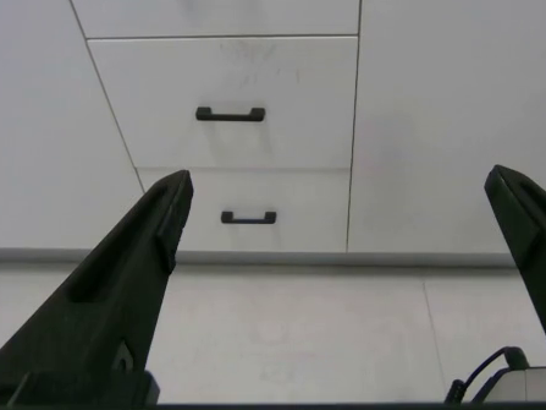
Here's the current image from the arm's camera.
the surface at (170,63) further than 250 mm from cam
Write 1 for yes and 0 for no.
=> 1
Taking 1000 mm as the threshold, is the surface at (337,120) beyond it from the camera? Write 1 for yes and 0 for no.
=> 0
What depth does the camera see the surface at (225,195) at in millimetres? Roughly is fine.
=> Approximately 729 mm.
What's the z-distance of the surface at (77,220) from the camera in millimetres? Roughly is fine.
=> Its depth is about 809 mm.
